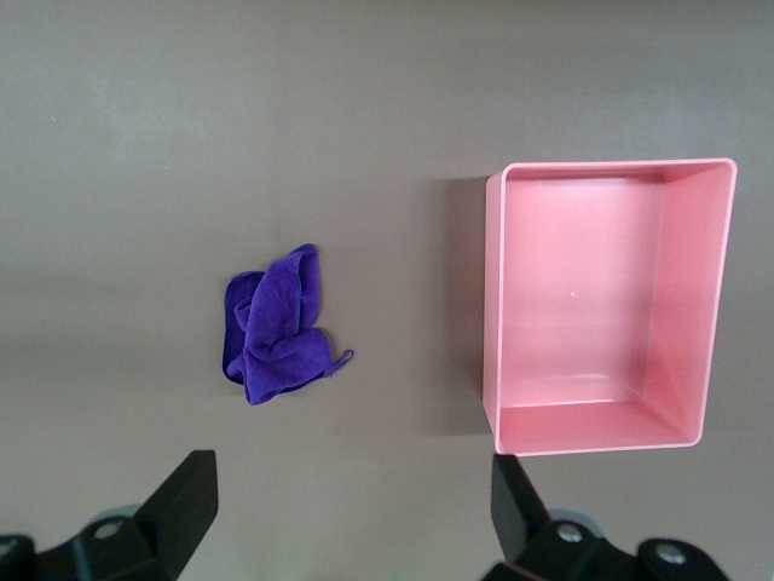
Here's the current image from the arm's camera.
Input: Does the cloth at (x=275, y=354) lie closer than 12 inches to the tips of the claw? Write 1 for yes and 0 for no.
Output: 0
